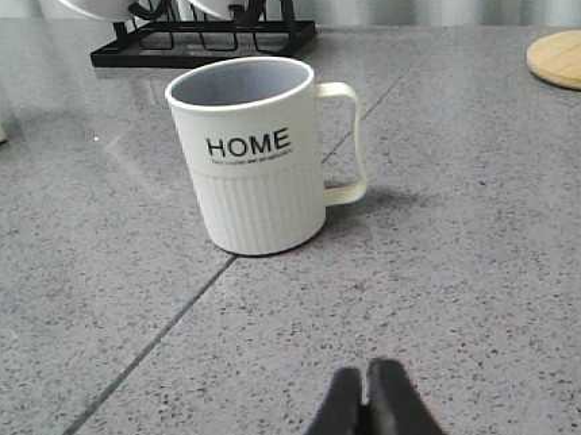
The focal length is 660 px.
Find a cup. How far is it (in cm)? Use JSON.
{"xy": [245, 114], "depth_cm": 34.3}
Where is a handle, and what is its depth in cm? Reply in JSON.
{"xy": [343, 195], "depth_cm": 41.9}
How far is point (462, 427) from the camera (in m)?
0.275
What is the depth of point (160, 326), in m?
0.348
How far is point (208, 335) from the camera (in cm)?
33.8
